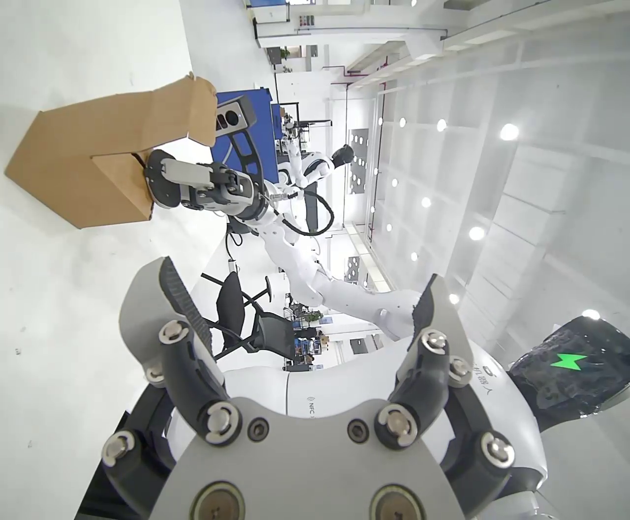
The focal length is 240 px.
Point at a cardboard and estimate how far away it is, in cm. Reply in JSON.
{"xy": [73, 159], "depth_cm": 16.6}
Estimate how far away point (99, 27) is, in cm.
25.8
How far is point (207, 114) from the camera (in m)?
0.192
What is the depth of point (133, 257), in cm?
32.1
